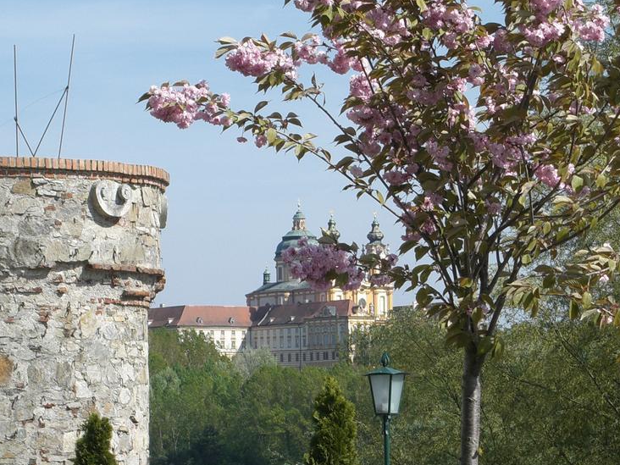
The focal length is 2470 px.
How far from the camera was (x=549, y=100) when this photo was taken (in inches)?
422

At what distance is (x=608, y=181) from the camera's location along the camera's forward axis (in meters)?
10.7

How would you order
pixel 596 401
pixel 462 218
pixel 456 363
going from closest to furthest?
1. pixel 462 218
2. pixel 596 401
3. pixel 456 363

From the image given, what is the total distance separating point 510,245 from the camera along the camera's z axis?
35.4 ft

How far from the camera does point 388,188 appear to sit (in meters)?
11.1

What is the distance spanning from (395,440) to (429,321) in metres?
4.14

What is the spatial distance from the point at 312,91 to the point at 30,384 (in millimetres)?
8184

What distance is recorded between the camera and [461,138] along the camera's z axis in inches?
411

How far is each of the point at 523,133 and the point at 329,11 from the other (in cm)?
99

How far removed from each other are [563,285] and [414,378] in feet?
97.8

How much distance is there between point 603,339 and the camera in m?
26.7

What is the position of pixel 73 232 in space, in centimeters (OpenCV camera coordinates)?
(-186, 0, 1940)

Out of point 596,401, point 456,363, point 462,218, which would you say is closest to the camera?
point 462,218

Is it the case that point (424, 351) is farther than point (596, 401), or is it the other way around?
point (424, 351)

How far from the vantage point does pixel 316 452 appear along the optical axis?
65.1 feet

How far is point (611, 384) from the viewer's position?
26975mm

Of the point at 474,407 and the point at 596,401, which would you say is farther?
the point at 596,401

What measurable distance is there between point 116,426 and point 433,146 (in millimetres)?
9799

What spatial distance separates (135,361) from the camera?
20418mm

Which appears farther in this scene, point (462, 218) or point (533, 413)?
point (533, 413)

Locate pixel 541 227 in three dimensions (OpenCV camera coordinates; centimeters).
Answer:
(95, -2, 1011)

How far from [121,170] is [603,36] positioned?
32.7 feet

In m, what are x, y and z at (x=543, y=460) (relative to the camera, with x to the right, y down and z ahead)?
(2.80, 2.73, 29.56)
